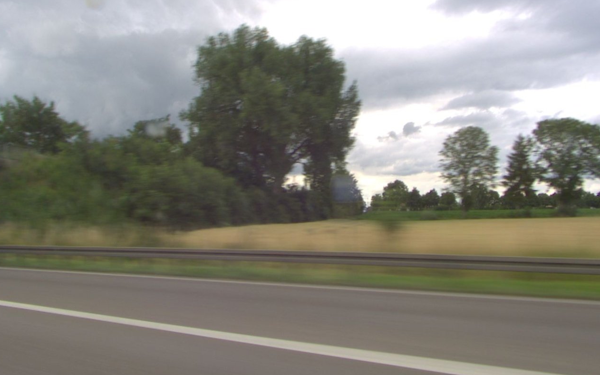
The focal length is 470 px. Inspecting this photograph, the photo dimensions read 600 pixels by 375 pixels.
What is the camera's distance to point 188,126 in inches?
2519

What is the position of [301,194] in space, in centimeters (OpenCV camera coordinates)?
(7, 100, 7049)

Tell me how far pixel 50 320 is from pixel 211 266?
7.68 metres

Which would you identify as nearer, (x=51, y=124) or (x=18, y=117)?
(x=18, y=117)

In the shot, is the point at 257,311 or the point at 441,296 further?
the point at 441,296

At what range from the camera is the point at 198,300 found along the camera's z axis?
905 centimetres

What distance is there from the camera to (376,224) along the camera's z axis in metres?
16.0

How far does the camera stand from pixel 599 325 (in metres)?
7.02

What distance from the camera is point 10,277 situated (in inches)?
508

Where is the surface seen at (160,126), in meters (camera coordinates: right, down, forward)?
(-23.15, -9.76, 76.89)

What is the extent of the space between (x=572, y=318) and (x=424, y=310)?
87.3 inches

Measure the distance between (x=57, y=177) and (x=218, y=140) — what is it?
27976mm

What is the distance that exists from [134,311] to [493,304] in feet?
21.2

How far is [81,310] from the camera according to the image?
7.90m

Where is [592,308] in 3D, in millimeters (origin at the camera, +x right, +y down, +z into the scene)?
(5078, 2048, 8369)

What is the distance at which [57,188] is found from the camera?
110ft

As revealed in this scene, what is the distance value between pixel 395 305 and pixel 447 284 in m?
2.68

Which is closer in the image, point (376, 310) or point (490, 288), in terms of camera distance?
point (376, 310)

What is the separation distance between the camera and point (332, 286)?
36.3ft

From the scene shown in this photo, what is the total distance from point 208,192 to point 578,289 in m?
32.5

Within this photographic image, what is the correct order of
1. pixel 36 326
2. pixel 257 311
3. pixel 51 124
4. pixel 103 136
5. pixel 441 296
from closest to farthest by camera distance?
1. pixel 36 326
2. pixel 257 311
3. pixel 441 296
4. pixel 103 136
5. pixel 51 124

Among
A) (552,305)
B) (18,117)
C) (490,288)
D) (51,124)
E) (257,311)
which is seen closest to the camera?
(257,311)

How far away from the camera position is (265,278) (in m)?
12.3
